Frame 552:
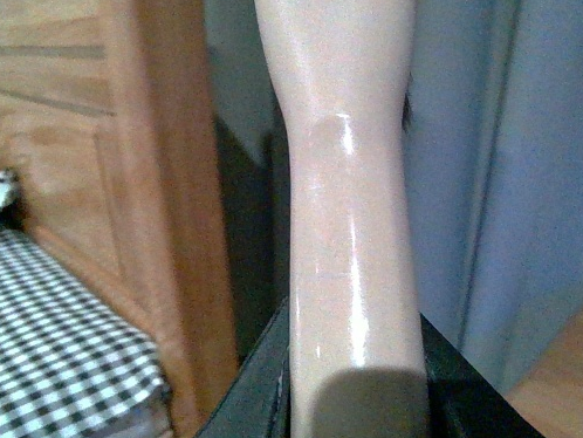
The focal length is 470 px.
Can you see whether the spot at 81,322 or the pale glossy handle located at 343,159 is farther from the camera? spot at 81,322
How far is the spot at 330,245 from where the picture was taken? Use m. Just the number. 0.080
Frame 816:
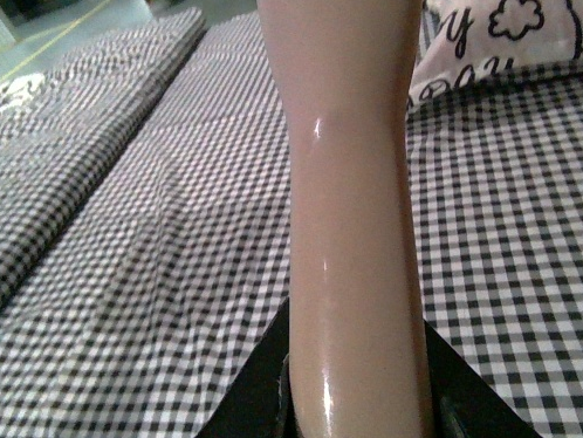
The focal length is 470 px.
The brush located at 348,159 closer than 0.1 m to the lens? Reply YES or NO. YES.
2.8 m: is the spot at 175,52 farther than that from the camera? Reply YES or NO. NO.
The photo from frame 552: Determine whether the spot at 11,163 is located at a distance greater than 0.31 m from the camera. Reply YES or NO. YES.
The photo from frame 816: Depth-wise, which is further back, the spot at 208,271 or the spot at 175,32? spot at 175,32
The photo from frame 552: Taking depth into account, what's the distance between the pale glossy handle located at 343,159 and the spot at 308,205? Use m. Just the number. 0.011
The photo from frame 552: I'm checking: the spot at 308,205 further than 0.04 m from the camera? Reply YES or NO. YES.
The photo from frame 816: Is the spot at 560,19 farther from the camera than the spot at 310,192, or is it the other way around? spot at 560,19
